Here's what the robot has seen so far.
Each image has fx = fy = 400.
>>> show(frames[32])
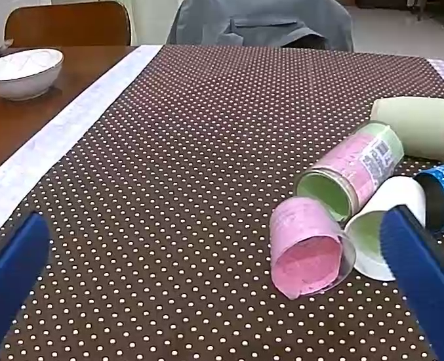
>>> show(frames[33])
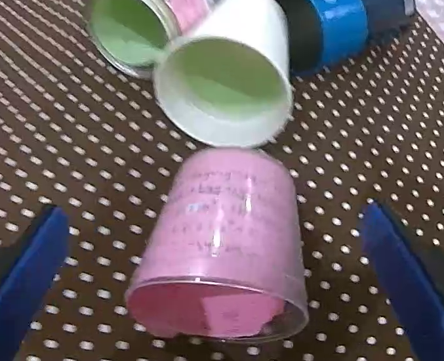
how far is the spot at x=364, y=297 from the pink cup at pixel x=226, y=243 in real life About 98 mm, straight-line.
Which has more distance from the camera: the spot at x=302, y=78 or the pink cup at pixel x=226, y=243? The spot at x=302, y=78 is the more distant one.
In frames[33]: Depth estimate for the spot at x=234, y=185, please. Somewhere near 156 mm.
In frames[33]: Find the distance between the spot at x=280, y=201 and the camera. That's 161 mm.
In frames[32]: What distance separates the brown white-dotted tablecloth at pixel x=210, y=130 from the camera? The depth is 573 mm.
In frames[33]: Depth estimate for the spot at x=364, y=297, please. Looks like 192 mm.
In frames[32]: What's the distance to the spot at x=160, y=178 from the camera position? Somewhere near 480 mm.
